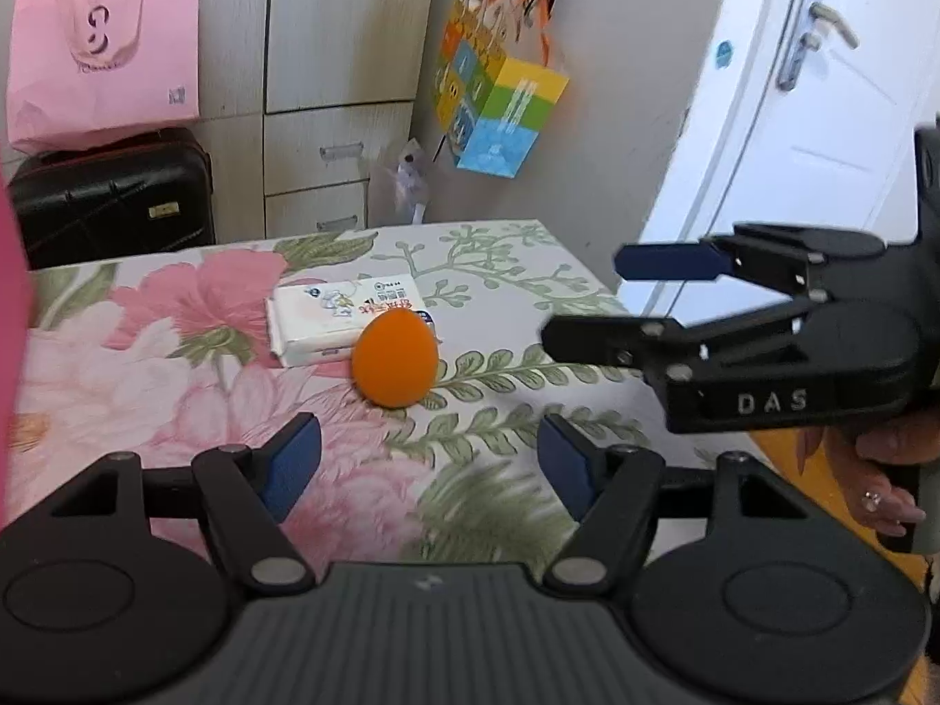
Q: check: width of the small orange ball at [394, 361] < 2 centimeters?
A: no
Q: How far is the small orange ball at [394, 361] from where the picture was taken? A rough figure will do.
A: Its depth is about 22 centimeters.
